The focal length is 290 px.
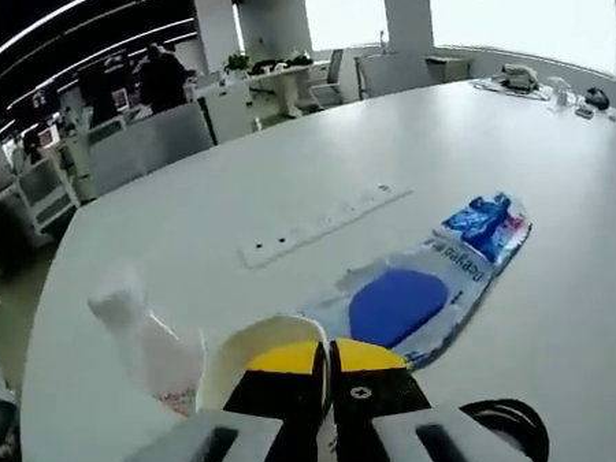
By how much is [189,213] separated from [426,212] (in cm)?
42.2

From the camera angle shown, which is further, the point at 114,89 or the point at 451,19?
the point at 114,89

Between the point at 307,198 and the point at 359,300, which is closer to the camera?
the point at 359,300

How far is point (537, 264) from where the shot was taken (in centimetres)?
27.2

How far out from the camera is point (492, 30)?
1.591m

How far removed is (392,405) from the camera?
0.215 ft

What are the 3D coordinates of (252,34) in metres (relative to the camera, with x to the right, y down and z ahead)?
(-1.306, -4.292, 5.242)

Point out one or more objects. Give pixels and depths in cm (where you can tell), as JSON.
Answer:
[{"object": "long white power strip", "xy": [322, 222], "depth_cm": 42.6}, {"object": "clear plastic bottle", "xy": [141, 346]}, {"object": "flat plastic pack", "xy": [422, 284], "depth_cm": 28.0}, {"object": "pale thin-walled cup", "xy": [251, 346], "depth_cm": 13.6}]

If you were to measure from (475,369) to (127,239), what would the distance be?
588 mm

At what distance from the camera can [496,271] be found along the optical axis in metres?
0.270

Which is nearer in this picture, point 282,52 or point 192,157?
point 192,157

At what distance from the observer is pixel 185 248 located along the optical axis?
0.436 meters

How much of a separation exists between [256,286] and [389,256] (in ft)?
0.530

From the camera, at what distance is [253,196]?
1.750ft

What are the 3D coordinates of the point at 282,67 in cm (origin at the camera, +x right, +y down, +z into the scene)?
(-32.7, -192.6, 303.2)

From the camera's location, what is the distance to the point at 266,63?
10.025 ft

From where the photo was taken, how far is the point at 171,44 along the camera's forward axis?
14.786 feet

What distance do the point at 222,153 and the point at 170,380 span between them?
0.729 m
